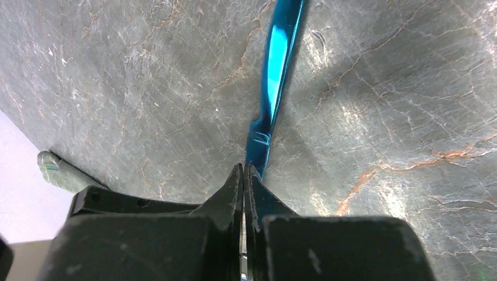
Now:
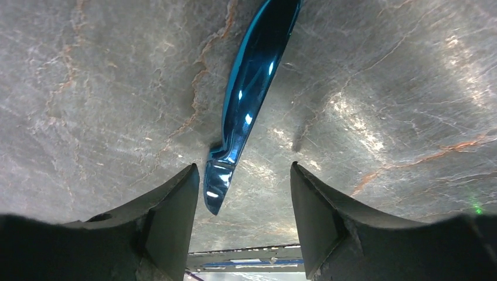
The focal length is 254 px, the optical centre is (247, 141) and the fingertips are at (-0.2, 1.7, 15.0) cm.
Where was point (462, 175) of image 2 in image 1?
[454, 197]
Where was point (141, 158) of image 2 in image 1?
[187, 105]
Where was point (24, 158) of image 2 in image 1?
[108, 86]
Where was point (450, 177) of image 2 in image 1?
[442, 198]
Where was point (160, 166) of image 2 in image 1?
[198, 118]
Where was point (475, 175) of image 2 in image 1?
[466, 200]
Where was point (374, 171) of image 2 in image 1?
[370, 170]
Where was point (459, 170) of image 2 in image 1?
[450, 188]
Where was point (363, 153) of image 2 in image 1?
[363, 142]
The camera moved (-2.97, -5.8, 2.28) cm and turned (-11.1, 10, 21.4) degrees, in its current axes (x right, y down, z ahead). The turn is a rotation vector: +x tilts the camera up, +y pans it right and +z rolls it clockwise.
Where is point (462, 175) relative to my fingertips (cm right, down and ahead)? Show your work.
In image 1: (454, 197)
Lens distortion: small
Corrected for the turn = (454, 197) rotated by (11.1, -10, -21.4) degrees = (387, 82)
Shift in y = 82 − 175 = -93 px
Pixels from centre = 82 − 141 = -59 px
Depth = (focal length × move down − pixels from centre × move ahead) / shift = (254 × (-5.8) − (-59) × 2.28) / (-93) = (-1473.2 − (-134.52)) / (-93) = -1338.68 / (-93) = 14.4 cm
Right of the camera ≈ 12.4 cm
Down from the camera ≈ 2.0 cm
From the fingertips = (right, down, depth) − fingertips = (12.4, 2.0, 14.4) − (-0.2, 1.7, 15.0) = (12.6, 0.3, -0.6) cm
If I closed now, would that point be between the fingertips? no
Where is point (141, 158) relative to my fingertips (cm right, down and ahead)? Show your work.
In image 1: (187, 105)
Lens distortion: small
Corrected for the turn = (187, 105) rotated by (11.1, -10, -21.4) degrees = (115, 86)
Shift in y = 86 − 158 = -72 px
Pixels from centre = 86 − 141 = -55 px
Depth = (focal length × move down − pixels from centre × move ahead) / shift = (254 × (-5.8) − (-55) × 2.28) / (-72) = (-1473.2 − (-125.4)) / (-72) = -1347.8 / (-72) = 18.7 cm
Right of the camera = (x − centre x) × depth / focal length = (141 − 247) × 18.7 / 254 = -7.8 cm
Down from the camera = (y − centre y) × depth / focal length = (158 − 141) × 18.7 / 254 = 1.3 cm
From the fingertips = (right, down, depth) − fingertips = (-7.8, 1.3, 18.7) − (-0.2, 1.7, 15.0) = (-7.6, -0.4, 3.7) cm
If I closed now, would that point be between the fingertips? no
